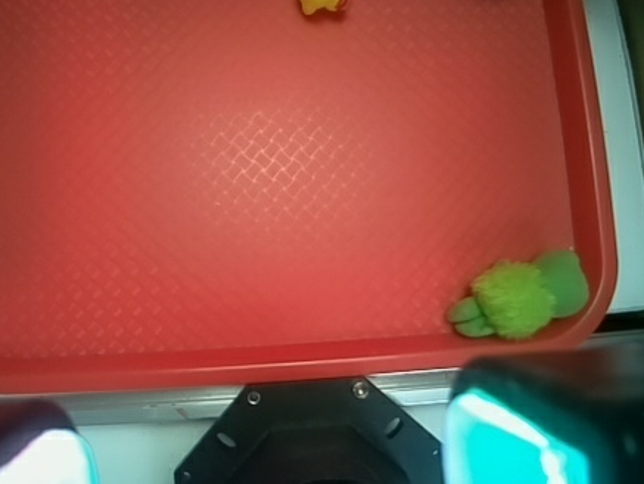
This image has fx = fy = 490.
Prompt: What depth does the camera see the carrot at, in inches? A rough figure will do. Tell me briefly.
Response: I don't see any carrot in this image.

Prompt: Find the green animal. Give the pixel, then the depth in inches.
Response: (519, 297), 11 inches

